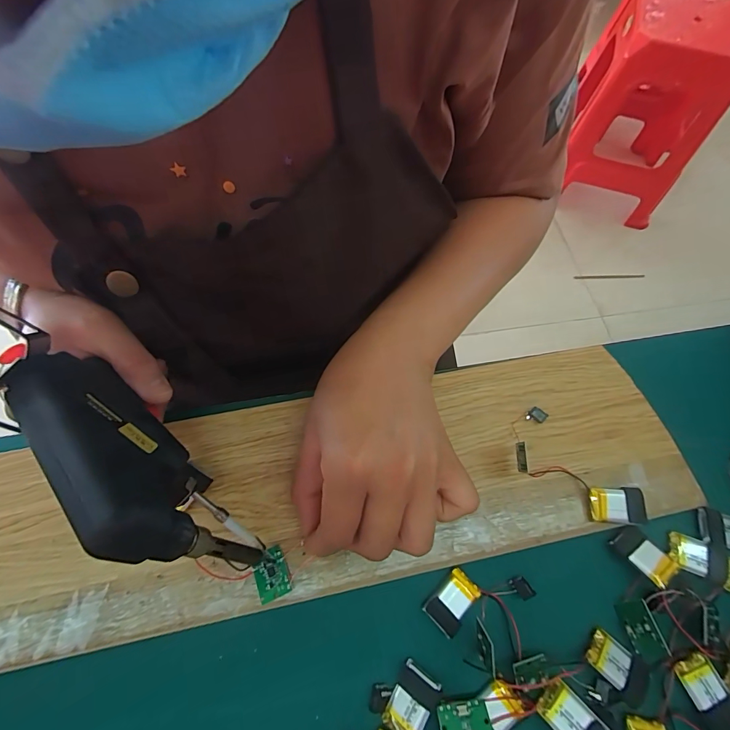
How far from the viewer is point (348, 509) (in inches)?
7.34

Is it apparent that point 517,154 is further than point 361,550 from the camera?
Yes

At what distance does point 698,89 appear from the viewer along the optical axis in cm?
109.2

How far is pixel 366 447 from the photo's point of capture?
0.594ft

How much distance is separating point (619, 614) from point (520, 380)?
0.488ft

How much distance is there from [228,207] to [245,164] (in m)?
0.03

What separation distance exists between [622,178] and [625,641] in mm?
1603

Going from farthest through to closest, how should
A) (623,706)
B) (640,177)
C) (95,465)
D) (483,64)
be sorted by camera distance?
(640,177) > (623,706) > (483,64) > (95,465)

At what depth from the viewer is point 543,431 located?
25.8cm

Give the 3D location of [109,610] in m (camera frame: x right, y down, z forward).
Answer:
(-0.142, 0.137, 0.213)

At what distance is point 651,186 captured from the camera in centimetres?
124.7

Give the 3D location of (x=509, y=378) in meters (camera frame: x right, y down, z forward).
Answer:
(0.103, 0.010, 0.272)

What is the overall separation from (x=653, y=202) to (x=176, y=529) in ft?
5.17

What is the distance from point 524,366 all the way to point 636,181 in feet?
4.71

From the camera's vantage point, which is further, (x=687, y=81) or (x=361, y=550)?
(x=687, y=81)

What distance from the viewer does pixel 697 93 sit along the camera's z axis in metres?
1.09

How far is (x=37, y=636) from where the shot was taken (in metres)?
0.21

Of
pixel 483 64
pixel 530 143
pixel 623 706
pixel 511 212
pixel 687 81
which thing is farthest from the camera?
pixel 687 81

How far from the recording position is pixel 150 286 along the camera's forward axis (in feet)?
0.76

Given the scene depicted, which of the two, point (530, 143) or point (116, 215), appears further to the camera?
point (530, 143)

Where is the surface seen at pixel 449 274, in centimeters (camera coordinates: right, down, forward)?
(5.6, -6.1, 25.7)

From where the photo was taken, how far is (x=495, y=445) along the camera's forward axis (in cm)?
25.5

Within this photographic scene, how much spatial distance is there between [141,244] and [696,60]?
161.2 centimetres
